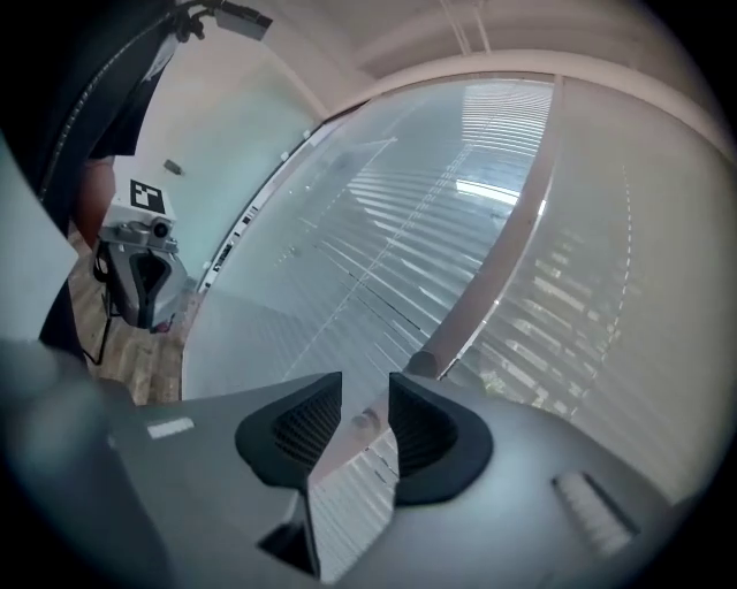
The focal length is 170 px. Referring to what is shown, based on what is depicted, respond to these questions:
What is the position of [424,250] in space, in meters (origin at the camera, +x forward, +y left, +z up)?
(0.258, -0.092, 0.059)

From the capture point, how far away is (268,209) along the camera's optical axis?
0.788 meters

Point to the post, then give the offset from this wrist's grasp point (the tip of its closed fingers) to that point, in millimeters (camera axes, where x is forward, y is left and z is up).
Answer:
[494,266], offset (76, -164, 80)

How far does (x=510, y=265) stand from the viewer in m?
0.172

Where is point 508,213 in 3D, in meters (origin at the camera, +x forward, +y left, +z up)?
(0.202, -0.211, 0.111)

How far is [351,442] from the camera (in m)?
0.176

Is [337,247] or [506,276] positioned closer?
[506,276]

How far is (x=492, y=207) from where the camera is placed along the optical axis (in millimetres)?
220

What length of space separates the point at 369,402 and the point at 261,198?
71.49 inches

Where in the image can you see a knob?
[370,420]

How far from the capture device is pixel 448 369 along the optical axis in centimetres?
16.6

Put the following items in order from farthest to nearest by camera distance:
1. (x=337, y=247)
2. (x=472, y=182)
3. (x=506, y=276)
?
(x=337, y=247) → (x=472, y=182) → (x=506, y=276)

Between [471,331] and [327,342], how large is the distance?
8.51 inches

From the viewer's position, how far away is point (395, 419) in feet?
0.307

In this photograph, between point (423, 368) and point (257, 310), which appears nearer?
point (423, 368)

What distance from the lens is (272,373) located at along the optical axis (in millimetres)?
322

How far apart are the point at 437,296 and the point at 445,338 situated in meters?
0.059

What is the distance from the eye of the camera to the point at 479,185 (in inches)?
9.76

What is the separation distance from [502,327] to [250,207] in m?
1.885
